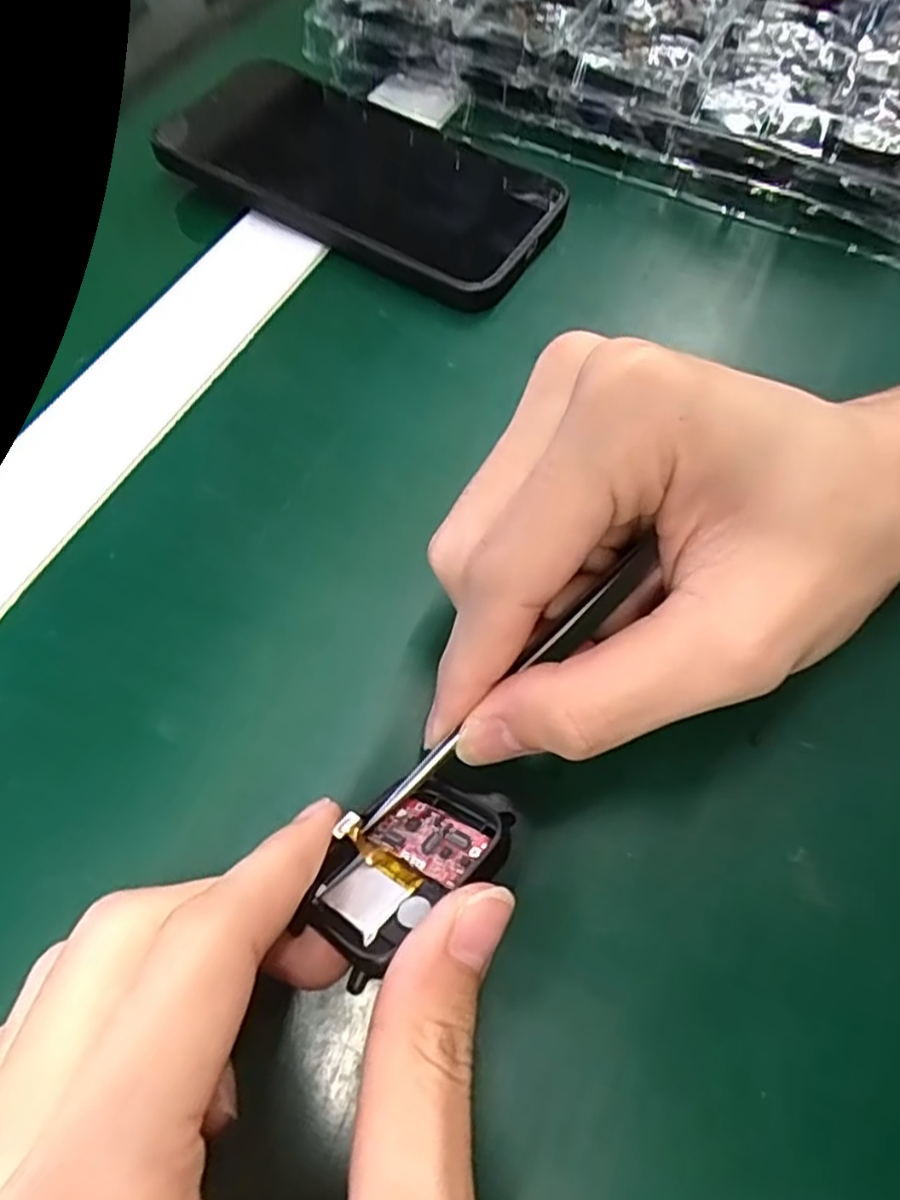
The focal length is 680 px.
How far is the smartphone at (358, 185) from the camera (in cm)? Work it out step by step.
Opposite edges: (193, 101), (534, 261)
Physical size parallel to the image plane ≈ 15.7 cm
Size in pixels = √((534 − 193)² + (261 − 101)²) = 377 px
Distance from the camera = focal length × physical size ÷ size in pixels = 680 × 15.7 ÷ 377 = 28.3 cm
